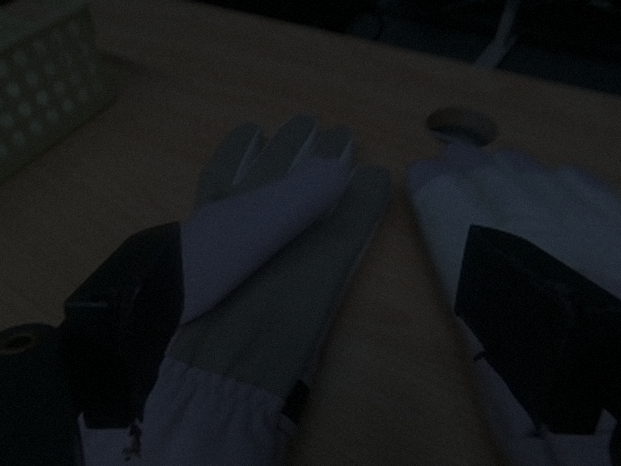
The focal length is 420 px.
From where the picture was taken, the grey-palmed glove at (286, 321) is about 196 millimeters away.
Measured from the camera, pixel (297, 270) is 214 millimeters away.
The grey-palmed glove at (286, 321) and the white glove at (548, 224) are 133 millimeters apart.
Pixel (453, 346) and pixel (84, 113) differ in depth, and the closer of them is pixel (453, 346).
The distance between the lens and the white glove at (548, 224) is 209 millimeters.
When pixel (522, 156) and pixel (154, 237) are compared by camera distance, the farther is pixel (522, 156).
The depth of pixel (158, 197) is 276 millimeters.
